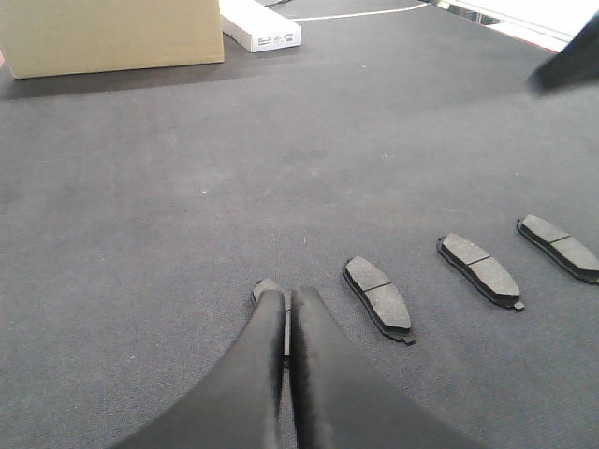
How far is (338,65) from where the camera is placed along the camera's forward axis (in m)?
1.033

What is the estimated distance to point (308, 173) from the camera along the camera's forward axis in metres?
0.650

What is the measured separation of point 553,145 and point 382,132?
25.5cm

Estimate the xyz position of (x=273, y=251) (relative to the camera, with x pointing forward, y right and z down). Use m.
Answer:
(0.513, -0.016, 0.053)

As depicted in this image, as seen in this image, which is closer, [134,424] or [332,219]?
[134,424]

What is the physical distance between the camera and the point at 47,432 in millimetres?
345

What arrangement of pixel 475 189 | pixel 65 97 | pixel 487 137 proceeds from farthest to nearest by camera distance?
pixel 65 97 → pixel 487 137 → pixel 475 189

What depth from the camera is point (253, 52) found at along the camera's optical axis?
3.669 feet

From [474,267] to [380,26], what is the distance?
39.84 inches

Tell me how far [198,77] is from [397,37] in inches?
21.57

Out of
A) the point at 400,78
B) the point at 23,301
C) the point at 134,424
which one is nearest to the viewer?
the point at 134,424

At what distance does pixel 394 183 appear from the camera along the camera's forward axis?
2.048ft

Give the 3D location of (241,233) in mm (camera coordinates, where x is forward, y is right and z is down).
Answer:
(540, -54, 35)

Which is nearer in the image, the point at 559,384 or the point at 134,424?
the point at 134,424

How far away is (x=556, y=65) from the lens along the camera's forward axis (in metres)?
0.287

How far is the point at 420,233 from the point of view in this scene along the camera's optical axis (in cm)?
53.4

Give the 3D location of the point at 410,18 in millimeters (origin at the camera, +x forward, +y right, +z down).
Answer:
(1372, 362, -550)

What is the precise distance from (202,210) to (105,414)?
272mm

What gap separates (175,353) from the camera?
40.4 cm

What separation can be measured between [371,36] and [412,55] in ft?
0.587

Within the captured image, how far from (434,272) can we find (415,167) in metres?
0.216

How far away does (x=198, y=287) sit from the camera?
0.469m
